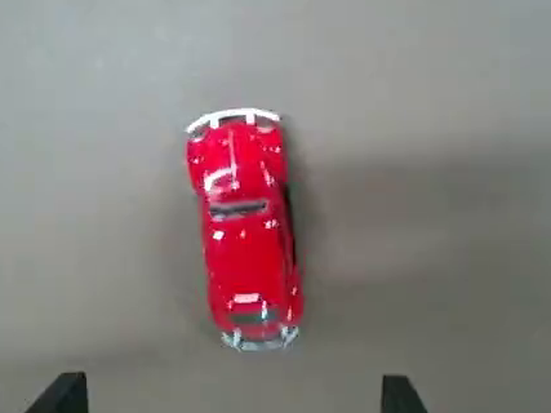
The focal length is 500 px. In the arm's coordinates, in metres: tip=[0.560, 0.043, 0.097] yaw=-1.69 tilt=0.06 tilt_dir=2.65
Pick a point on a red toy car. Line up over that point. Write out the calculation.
Red toy car: pixel (238, 164)
Spot straight below the gripper: (251, 306)
Error right in the image ≈ -0.006 m
Error up in the image ≈ 0.063 m
Image right, in the arm's axes = (cos(yaw), sin(yaw)) = (cos(-1.69), sin(-1.69)) = (-0.119, -0.993)
Image up, in the arm's axes = (-sin(yaw), cos(yaw)) = (0.993, -0.119)
Move = error right × image right + error up × image up = -0.006 × (-0.119, -0.993) + 0.063 × (0.993, -0.119) = (0.063, -0.002) m
Goal = tip + move = (0.560, 0.043) + (0.063, -0.002) = (0.623, 0.041) m
Length of the move = √(0.063² + (-0.002)²) = 0.063 m
Lined up before the move (within 0.02 m)? 0.063 ≥ 0.02, so no
